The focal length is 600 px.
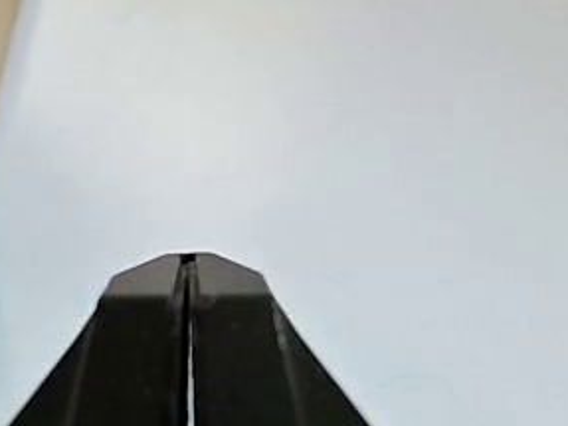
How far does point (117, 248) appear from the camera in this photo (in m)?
0.144

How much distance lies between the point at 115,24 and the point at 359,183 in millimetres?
79

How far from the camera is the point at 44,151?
0.488ft

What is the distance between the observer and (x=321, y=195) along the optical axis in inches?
6.07

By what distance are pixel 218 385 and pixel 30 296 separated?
92mm

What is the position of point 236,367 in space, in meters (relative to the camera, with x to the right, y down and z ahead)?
(-0.005, 0.017, 0.067)

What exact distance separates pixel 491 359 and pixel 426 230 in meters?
0.033

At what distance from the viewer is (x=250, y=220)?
150 millimetres

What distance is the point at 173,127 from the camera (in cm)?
15.5

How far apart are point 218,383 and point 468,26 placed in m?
0.139

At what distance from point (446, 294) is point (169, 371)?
0.100 metres

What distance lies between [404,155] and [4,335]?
0.109 m

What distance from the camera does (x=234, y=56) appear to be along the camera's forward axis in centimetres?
16.3

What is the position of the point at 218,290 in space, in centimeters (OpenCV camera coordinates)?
(-0.9, 1.0, 7.8)

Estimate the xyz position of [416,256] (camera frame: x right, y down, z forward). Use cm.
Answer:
(3.1, 1.1, 15.3)

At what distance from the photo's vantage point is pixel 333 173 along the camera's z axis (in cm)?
15.6

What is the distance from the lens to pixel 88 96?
0.508 ft

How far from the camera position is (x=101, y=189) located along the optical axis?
5.81 inches
